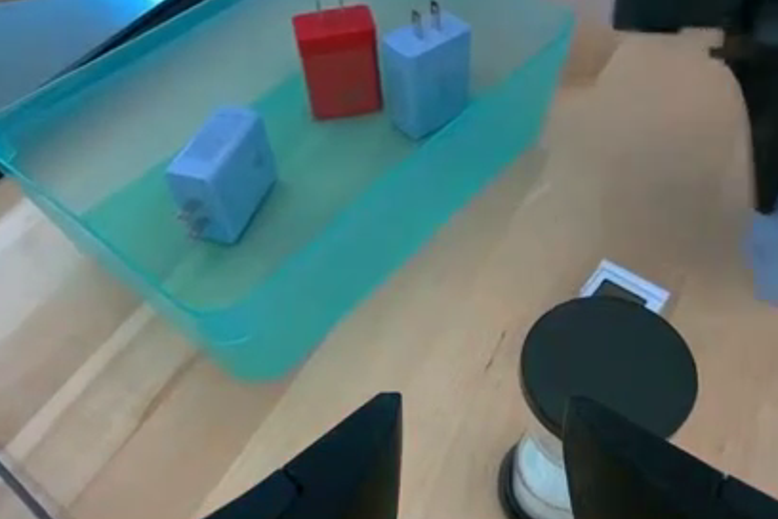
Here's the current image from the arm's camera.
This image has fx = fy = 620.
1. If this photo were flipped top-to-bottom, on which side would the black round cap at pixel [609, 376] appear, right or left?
Right
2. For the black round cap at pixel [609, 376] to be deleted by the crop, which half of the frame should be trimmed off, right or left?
Right
